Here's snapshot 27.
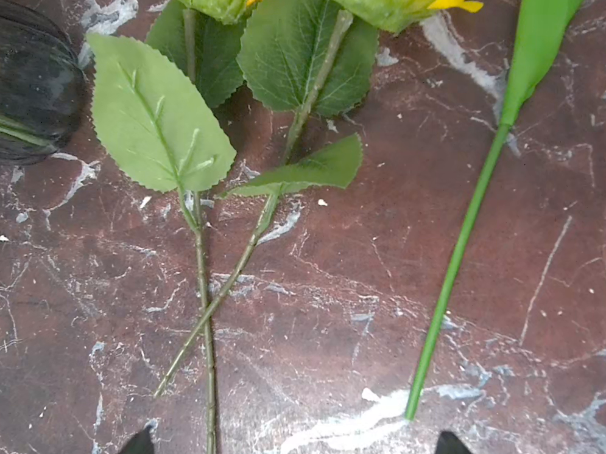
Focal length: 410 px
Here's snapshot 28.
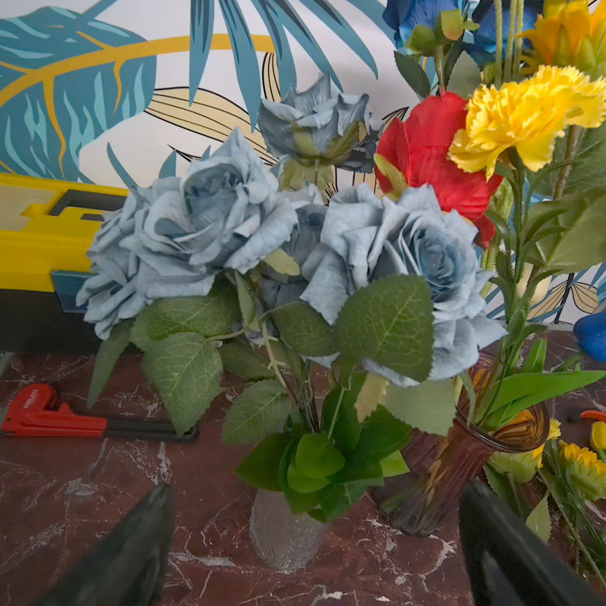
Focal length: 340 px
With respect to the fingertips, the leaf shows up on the left side of the frame.
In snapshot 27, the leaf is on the left.
